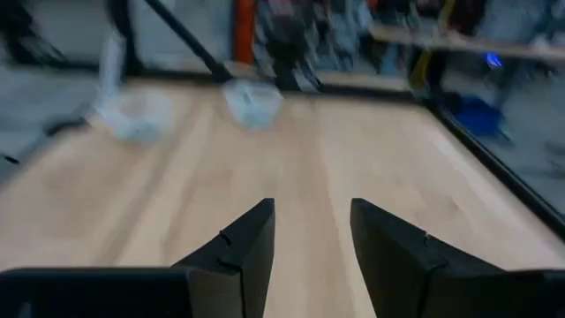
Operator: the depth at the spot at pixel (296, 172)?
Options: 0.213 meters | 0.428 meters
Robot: 0.428 meters
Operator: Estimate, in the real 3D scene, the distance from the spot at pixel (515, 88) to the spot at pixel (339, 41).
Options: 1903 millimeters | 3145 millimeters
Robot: 1903 millimeters
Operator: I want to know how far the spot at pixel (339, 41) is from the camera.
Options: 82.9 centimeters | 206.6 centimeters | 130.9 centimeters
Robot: 206.6 centimeters
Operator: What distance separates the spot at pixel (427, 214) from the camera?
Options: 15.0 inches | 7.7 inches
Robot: 15.0 inches
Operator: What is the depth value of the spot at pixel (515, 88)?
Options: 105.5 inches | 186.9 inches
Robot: 105.5 inches
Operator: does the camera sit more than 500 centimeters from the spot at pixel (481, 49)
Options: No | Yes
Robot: No
